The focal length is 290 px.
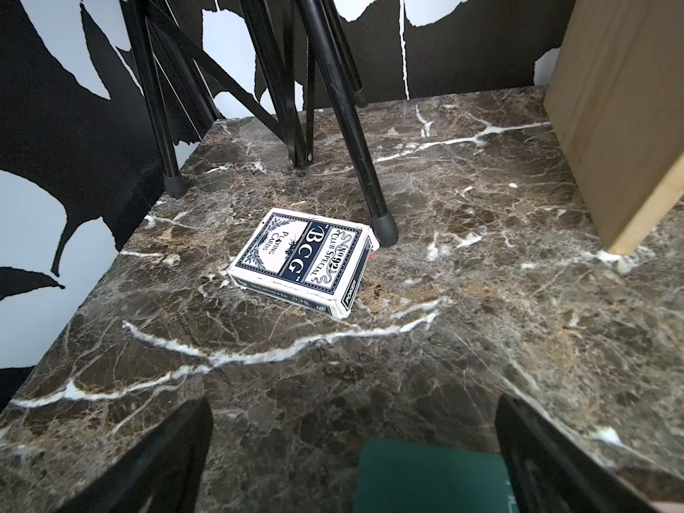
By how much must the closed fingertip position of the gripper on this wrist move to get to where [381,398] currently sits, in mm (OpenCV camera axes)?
(17, 24, 62)

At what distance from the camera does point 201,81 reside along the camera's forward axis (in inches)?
15.86

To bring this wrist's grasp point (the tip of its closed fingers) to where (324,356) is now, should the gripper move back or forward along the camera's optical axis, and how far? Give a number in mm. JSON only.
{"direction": "forward", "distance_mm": 82}

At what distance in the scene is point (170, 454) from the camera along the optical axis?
2.99 inches

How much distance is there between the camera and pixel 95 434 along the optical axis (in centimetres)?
17.6

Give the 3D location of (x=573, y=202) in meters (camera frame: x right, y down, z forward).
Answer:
(0.181, -0.039, 0.213)

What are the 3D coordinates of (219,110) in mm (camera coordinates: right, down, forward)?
(-180, -201, 429)

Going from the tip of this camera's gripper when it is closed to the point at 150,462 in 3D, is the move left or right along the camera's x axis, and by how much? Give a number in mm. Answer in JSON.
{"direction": "left", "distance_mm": 49}

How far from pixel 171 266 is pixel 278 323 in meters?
0.118

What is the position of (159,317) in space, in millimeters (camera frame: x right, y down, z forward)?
(-133, 42, 219)

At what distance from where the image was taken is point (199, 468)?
90 millimetres

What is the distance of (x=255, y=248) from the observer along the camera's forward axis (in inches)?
8.58

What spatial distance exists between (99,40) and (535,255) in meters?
0.440

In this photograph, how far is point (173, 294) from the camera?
23.1 cm

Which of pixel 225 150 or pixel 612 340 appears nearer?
pixel 612 340

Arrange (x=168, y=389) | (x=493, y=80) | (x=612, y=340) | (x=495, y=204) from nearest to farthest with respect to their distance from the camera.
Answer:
(x=612, y=340)
(x=168, y=389)
(x=495, y=204)
(x=493, y=80)

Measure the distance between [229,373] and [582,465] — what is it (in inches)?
6.83

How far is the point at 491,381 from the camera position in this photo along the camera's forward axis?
0.152 meters

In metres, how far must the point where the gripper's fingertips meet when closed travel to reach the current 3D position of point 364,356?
0.078

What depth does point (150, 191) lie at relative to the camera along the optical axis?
1.143 ft

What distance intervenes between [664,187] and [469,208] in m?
0.109

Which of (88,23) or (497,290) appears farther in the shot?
(88,23)

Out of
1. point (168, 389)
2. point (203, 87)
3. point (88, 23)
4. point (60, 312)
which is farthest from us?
point (203, 87)

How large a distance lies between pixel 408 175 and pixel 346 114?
114mm

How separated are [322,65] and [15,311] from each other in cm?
28.8

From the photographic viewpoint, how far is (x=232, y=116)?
437mm

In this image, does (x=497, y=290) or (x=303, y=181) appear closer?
(x=497, y=290)
